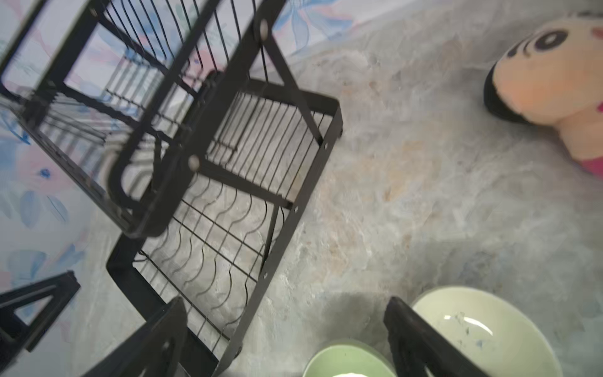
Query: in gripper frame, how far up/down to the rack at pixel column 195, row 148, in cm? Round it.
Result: 4 up
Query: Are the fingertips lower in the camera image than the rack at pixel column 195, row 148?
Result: yes
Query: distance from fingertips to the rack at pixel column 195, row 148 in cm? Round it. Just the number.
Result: 13
